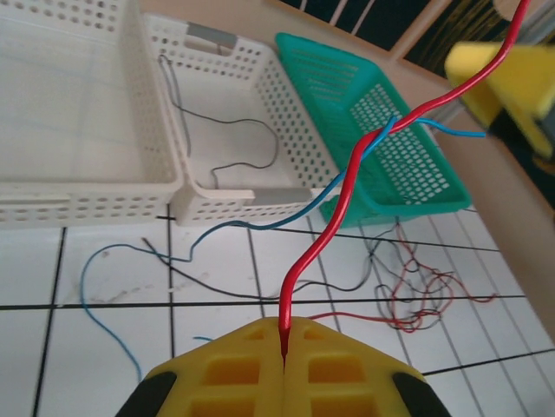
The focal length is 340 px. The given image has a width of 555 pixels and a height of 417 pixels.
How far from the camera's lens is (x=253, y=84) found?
58.8 cm

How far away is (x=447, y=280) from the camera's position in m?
0.577

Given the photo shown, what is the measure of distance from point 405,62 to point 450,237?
1.349 feet

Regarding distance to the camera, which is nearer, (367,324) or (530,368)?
(367,324)

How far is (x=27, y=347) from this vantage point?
26.4 cm

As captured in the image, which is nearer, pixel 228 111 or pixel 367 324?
pixel 367 324

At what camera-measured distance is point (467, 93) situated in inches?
9.35

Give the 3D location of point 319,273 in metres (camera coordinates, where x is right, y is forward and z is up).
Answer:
(0.057, 0.449, -0.082)

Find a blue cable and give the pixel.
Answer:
[261,224]

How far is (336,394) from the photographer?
59 millimetres

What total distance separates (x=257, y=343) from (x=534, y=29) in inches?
38.56

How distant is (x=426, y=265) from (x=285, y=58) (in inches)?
15.86

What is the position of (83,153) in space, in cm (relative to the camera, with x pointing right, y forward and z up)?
(-21.3, 37.7, 6.3)

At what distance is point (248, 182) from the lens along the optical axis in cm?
47.5

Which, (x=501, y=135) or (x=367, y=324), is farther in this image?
(x=367, y=324)

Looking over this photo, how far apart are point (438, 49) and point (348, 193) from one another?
843 millimetres

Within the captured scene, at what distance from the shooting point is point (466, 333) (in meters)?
0.525

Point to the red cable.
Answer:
(333, 228)

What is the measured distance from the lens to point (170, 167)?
33.5 centimetres
